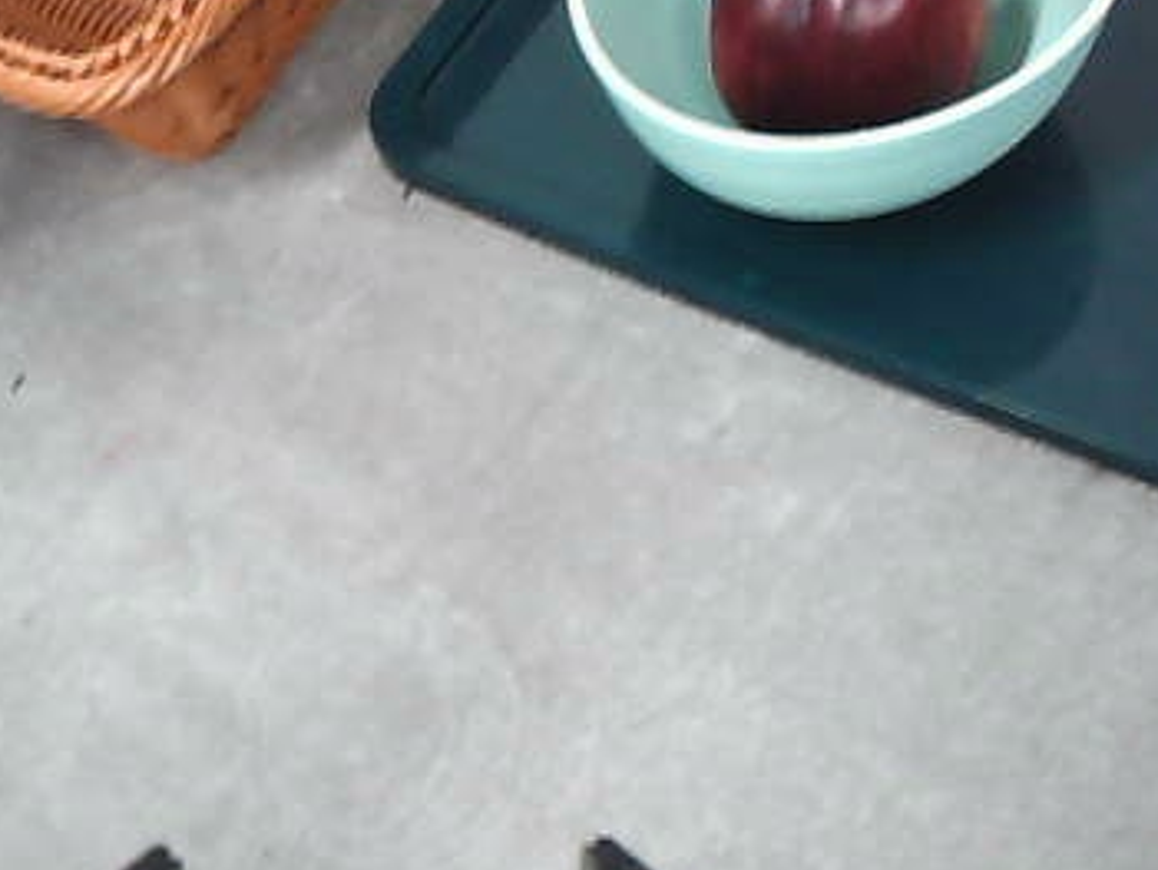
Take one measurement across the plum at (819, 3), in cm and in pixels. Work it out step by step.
Physical span ≈ 6.0 cm
Endpoints: (712, 3), (990, 3)
Span in pixels = 990 - 712 = 278 px
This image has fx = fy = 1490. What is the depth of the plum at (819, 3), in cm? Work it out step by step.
Distance from the camera = focal length · physical span / span in pixels = 1490 · 6.0 / 278 = 32.2 cm
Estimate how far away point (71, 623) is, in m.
0.378
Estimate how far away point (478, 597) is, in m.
0.347
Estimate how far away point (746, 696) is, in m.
0.318
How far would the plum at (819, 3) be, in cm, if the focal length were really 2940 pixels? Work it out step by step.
Distance from the camera = focal length · physical span / span in pixels = 2940 · 6.0 / 278 = 63.5 cm
